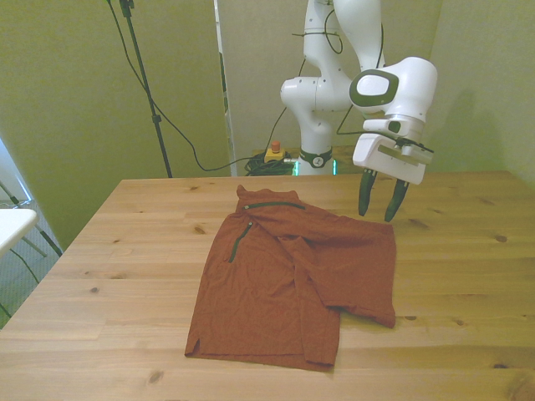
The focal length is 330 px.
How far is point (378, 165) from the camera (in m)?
0.685
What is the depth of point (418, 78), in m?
0.671
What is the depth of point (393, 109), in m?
0.698
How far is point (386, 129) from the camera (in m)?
0.656
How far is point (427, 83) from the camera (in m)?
0.668
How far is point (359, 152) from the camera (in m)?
0.677
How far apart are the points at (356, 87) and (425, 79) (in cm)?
13.8
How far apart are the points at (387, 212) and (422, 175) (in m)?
0.118
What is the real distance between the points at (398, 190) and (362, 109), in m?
0.202
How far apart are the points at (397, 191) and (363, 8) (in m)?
0.424
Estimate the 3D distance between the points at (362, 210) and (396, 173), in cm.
11.1
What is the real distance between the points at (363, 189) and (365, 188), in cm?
0.8
